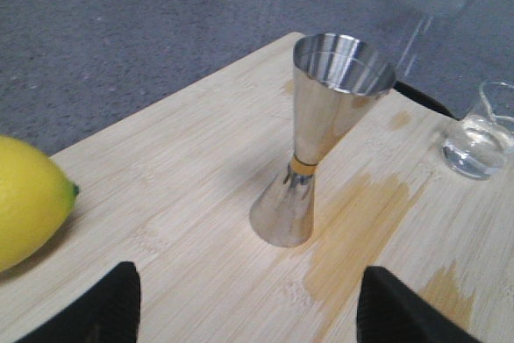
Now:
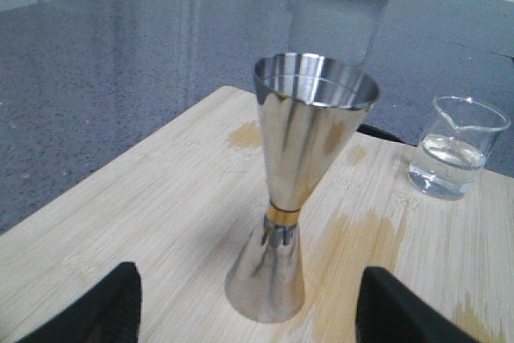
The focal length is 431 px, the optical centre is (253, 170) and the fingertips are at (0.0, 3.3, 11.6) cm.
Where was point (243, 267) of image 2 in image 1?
[266, 200]
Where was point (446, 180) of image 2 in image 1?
[478, 160]
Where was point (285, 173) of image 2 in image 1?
[307, 135]
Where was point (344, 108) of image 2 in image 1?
[360, 95]
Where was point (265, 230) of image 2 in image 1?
[287, 174]
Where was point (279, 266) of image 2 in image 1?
[293, 205]
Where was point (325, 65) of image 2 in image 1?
[359, 47]
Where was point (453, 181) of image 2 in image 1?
[484, 162]
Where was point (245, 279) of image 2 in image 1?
[266, 209]
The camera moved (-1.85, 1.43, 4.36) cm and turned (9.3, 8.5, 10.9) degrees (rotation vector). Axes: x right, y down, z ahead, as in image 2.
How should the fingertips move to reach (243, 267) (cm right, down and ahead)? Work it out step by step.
Match in image 1: (266, 200)
Lens distortion: small
Without the rotation = (266, 200) rotated by (-9.3, -8.5, -10.9) degrees = (214, 275)
Shift in x = 214 - 243 = -29 px
Pixels from centre = 214 - 253 = -39 px
Depth = (focal length × move right - pixels from centre × move ahead) / shift = (431 × (-1.85) - (-39) × 4.36) / (-29) = (-797.35 - (-170.04)) / (-29) = -627.31 / (-29) = 21.6 cm
Right of the camera = (x - centre x) × depth / focal length = (243 - 253) × 21.6 / 431 = -0.5 cm
Down from the camera = (y - centre y) × depth / focal length = (267 - 170) × 21.6 / 431 = 4.9 cm
From the fingertips = (right, down, depth) - fingertips = (-0.5, 4.9, 21.6) - (0.0, 3.3, 11.6) = (-0.5, 1.6, 10.0) cm
Would the fingertips close on that exact spot? no
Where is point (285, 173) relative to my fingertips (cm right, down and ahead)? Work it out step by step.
Match in image 1: (307, 135)
Lens distortion: small
Without the rotation = (307, 135) rotated by (-9.3, -8.5, -10.9) degrees = (242, 201)
Shift in x = 242 - 285 = -43 px
Pixels from centre = 242 - 253 = -11 px
Depth = (focal length × move right - pixels from centre × move ahead) / shift = (431 × (-1.85) - (-11) × 4.36) / (-43) = (-797.35 - (-47.96)) / (-43) = -749.39 / (-43) = 17.4 cm
Right of the camera = (x - centre x) × depth / focal length = (285 - 253) × 17.4 / 431 = 1.3 cm
Down from the camera = (y - centre y) × depth / focal length = (173 - 170) × 17.4 / 431 = 0.1 cm
From the fingertips = (right, down, depth) - fingertips = (1.3, 0.1, 17.4) - (0.0, 3.3, 11.6) = (1.3, -3.2, 5.8) cm
Would the fingertips close on that exact spot? no
